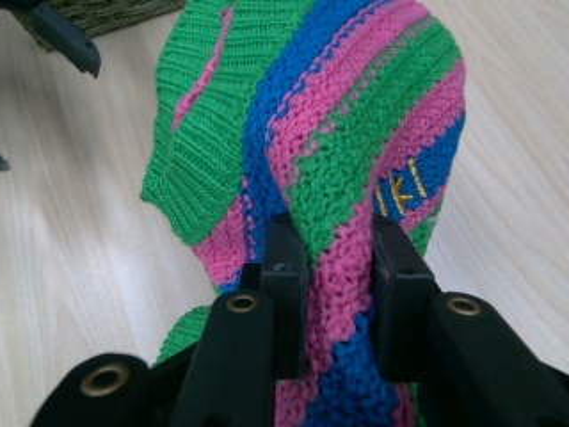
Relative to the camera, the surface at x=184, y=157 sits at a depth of 116 mm.
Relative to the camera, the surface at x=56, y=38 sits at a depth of 219 mm.
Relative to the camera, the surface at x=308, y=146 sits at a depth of 88 mm.
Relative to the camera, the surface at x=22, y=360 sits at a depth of 236 mm.
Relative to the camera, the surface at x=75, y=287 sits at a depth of 250 mm.
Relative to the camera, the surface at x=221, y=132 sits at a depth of 103 mm.
